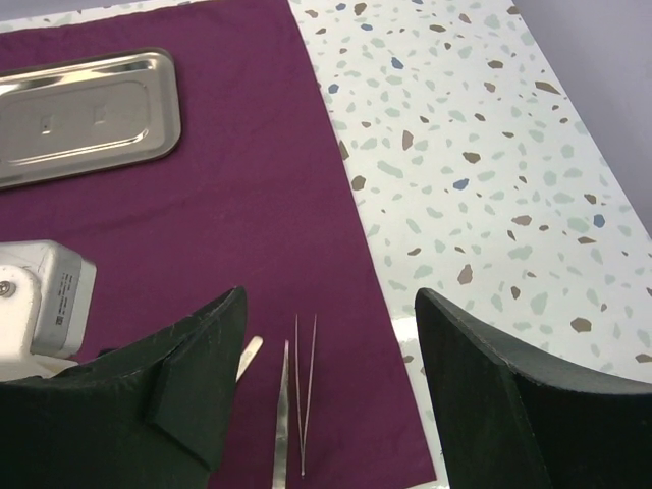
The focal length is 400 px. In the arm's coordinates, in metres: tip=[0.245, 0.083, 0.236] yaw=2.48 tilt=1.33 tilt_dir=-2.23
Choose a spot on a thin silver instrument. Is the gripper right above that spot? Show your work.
Thin silver instrument: at (281, 471)
Spot straight below the gripper: (339, 382)
Error right in the picture: about -0.047 m
Error up in the picture: about -0.068 m
Picture right, in the arm's axes = (cos(yaw), sin(yaw)) = (cos(2.48), sin(2.48)) = (-0.789, 0.614)
Picture up, in the arm's axes = (-sin(yaw), cos(yaw)) = (-0.614, -0.789)
Move = error right * picture right + error up * picture up = -0.047 * (-0.789, 0.614) + (-0.068) * (-0.614, -0.789) = (0.079, 0.025) m
New position = tip + move = (0.245, 0.083) + (0.079, 0.025) = (0.324, 0.108) m
Distance to move = sqrt(0.079^2 + 0.025^2) = 0.083 m
Lined up (within 0.02 m)? 0.083 >= 0.02, so no
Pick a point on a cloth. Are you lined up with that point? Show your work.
Cloth: at (248, 206)
Spot straight below the gripper: (339, 382)
Error right in the picture: about -0.092 m
Error up in the picture: about 0.172 m
Picture right, in the arm's axes = (cos(yaw), sin(yaw)) = (cos(2.48), sin(2.48)) = (-0.789, 0.614)
Picture up, in the arm's axes = (-sin(yaw), cos(yaw)) = (-0.614, -0.789)
Move = error right * picture right + error up * picture up = -0.092 * (-0.789, 0.614) + 0.172 * (-0.614, -0.789) = (-0.033, -0.192) m
New position = tip + move = (0.245, 0.083) + (-0.033, -0.192) = (0.212, -0.109) m
Distance to move = sqrt((-0.033)^2 + (-0.192)^2) = 0.195 m
Lined up (within 0.02 m)? 0.195 >= 0.02, so no
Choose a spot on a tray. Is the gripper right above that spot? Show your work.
Tray: at (103, 112)
Spot straight below the gripper: (339, 382)
Error right in the picture: about -0.268 m
Error up in the picture: about 0.294 m
Picture right, in the arm's axes = (cos(yaw), sin(yaw)) = (cos(2.48), sin(2.48)) = (-0.789, 0.614)
Picture up, in the arm's axes = (-sin(yaw), cos(yaw)) = (-0.614, -0.789)
Move = error right * picture right + error up * picture up = -0.268 * (-0.789, 0.614) + 0.294 * (-0.614, -0.789) = (0.031, -0.397) m
New position = tip + move = (0.245, 0.083) + (0.031, -0.397) = (0.276, -0.314) m
Distance to move = sqrt(0.031^2 + (-0.397)^2) = 0.398 m
Lined up (within 0.02 m)? 0.398 >= 0.02, so no
